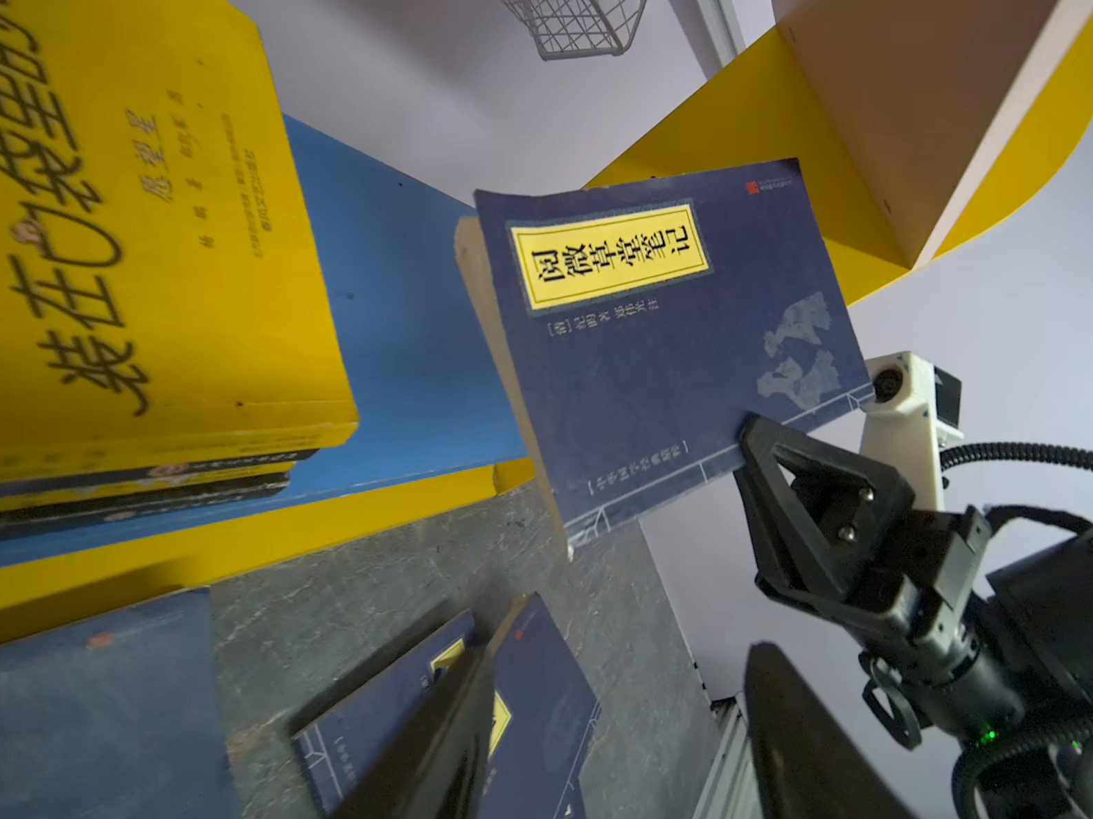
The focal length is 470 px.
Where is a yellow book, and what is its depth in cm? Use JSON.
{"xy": [138, 330], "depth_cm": 11.3}
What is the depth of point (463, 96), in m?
0.478
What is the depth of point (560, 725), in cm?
38.1
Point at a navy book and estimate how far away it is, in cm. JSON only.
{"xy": [655, 295], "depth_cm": 18.7}
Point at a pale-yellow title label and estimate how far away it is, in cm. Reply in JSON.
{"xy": [596, 257], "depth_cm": 17.9}
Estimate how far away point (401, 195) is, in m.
0.313
